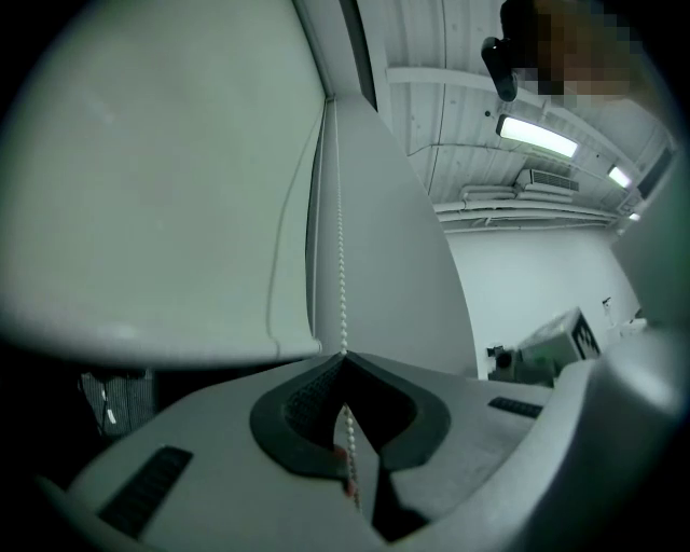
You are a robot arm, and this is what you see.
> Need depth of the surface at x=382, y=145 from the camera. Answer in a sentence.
In camera coordinates, the surface at x=382, y=145 has a depth of 14.9 inches.
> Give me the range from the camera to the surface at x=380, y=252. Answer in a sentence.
The surface at x=380, y=252 appears at a camera distance of 10.0 inches.
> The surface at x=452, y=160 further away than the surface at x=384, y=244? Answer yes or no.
yes
